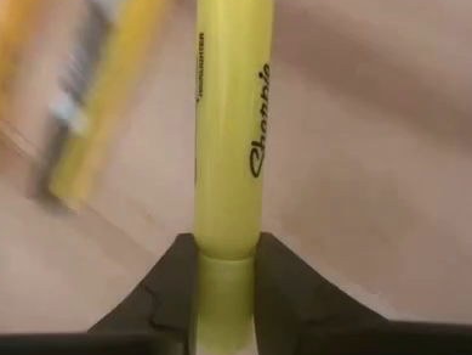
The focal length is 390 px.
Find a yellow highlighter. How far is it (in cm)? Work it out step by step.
Position in the image: (229, 122)
Edges: (196, 157), (264, 159)
Size in pixels = √((264 − 196)² + (159 − 157)²) = 68 px
True size ≈ 1.5 cm
Distance from the camera = focal length × true size / size in pixels = 390 × 1.5 / 68 = 8.6 cm
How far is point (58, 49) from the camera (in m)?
0.222
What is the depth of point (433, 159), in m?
0.173
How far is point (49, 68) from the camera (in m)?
0.224
